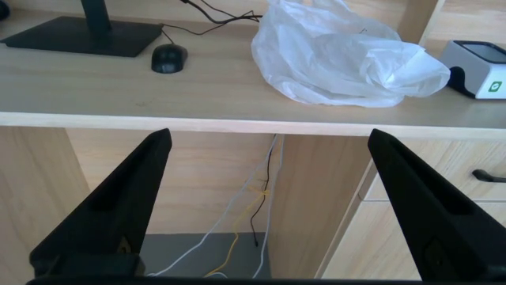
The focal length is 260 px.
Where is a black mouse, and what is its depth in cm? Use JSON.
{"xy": [168, 58], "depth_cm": 41.6}
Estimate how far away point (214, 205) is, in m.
1.090
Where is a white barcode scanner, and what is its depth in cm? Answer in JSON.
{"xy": [475, 69], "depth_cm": 42.9}
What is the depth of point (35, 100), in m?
0.309
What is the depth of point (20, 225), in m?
0.683
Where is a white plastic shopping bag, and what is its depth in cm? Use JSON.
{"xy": [345, 56], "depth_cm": 29.2}
